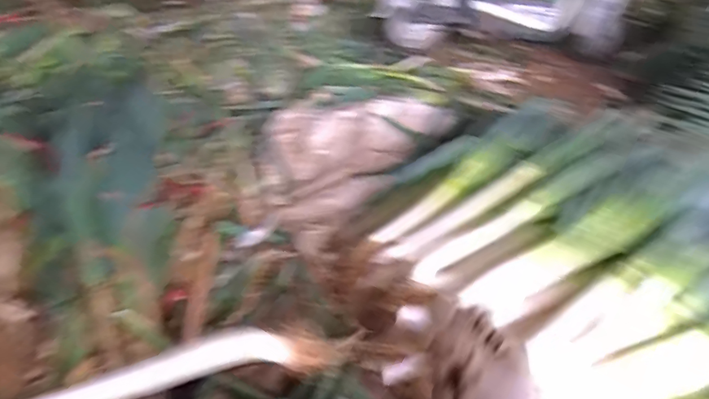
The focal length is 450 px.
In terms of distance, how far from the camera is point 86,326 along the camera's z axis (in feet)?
2.908

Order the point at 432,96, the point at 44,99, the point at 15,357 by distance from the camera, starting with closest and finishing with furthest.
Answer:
the point at 15,357, the point at 44,99, the point at 432,96

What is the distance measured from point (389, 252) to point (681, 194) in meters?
0.628

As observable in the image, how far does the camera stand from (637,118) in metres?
1.230

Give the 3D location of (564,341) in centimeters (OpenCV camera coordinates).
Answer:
(35.8, 24.1, 75.9)

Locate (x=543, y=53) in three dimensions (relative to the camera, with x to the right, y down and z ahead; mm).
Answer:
(936, -723, 2212)

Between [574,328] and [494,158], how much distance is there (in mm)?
527

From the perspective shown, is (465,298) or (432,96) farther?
(432,96)

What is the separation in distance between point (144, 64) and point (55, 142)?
0.529 m

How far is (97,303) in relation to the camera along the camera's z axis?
92.1cm

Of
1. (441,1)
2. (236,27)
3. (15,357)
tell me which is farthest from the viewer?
(441,1)

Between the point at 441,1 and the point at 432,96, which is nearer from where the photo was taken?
the point at 432,96

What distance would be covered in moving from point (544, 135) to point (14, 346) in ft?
4.232

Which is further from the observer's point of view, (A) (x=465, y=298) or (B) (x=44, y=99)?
(B) (x=44, y=99)

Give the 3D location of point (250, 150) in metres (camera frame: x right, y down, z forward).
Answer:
(-0.329, -0.156, 1.410)

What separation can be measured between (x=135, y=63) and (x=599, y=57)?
2135mm

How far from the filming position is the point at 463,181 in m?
1.134

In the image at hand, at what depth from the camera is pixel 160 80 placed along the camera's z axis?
160.2 centimetres

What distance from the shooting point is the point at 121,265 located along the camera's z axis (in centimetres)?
99.7

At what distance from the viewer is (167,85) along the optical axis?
1.632 meters

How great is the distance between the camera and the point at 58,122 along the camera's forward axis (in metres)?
1.188

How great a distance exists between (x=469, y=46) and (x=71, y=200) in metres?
1.763

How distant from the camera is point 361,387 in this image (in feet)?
2.907
